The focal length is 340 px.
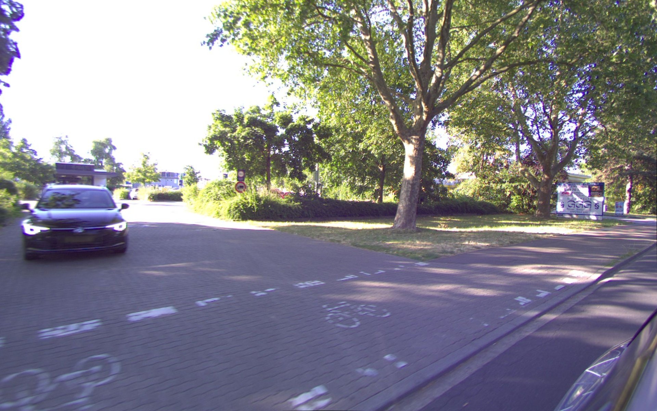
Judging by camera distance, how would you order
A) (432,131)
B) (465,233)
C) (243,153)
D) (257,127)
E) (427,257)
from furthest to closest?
(432,131)
(243,153)
(257,127)
(465,233)
(427,257)

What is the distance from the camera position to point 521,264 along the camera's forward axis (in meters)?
7.67

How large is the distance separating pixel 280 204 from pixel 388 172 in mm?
15829

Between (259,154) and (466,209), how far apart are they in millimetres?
18835

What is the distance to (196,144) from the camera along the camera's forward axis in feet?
62.5

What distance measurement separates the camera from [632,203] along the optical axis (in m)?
42.4

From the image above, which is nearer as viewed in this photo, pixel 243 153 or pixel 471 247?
pixel 471 247

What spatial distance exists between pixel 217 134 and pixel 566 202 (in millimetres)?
27852

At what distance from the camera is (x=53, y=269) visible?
5.95 m

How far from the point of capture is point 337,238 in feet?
35.2

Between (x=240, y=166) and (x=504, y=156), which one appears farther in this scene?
(x=504, y=156)

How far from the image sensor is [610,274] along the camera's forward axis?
289 inches

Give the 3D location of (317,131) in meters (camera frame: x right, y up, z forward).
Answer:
(-0.42, 3.91, 19.57)

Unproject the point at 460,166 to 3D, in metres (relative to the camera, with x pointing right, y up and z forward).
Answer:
(13.91, 3.48, 34.75)

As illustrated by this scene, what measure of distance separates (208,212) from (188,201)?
3508 millimetres

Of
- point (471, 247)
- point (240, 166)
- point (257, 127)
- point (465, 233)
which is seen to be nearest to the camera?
point (471, 247)

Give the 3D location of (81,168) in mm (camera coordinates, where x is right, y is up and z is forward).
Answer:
(-42749, 5557, 59863)

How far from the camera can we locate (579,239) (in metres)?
12.6

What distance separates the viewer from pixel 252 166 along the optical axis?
1997 cm

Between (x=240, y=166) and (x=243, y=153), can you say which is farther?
(x=240, y=166)

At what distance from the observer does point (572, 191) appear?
27733mm

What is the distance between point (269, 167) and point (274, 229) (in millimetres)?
9948

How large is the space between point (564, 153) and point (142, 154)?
5148 cm
